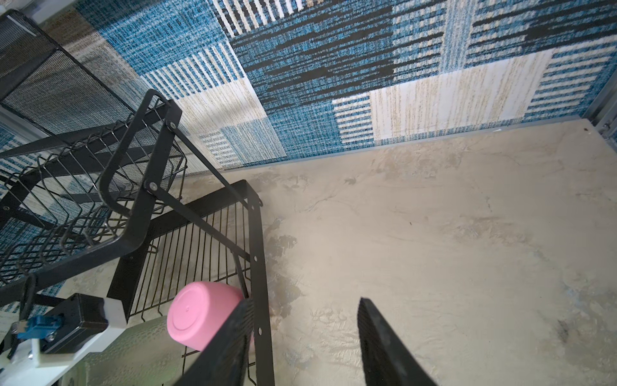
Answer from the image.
- Please say distance from gripper finger tip until the pink cup. (Unit: millimeters)
= 204
